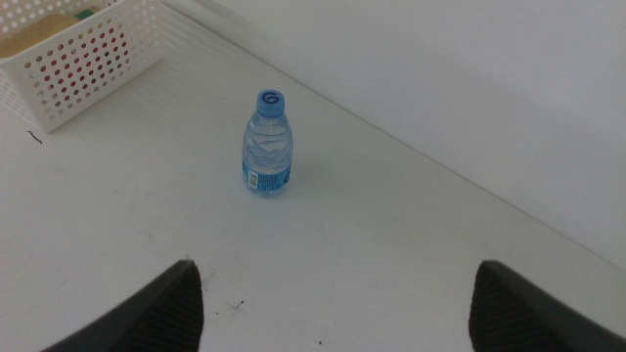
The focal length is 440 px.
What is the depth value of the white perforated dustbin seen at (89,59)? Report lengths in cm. 61.3 centimetres
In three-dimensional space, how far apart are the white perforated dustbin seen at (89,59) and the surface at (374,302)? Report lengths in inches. 19.8 inches
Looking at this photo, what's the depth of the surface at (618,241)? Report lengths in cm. 60.0 centimetres
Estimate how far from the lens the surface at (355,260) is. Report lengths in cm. 58.3 centimetres
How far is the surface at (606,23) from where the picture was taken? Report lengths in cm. 43.5 centimetres
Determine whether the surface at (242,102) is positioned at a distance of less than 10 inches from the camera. No
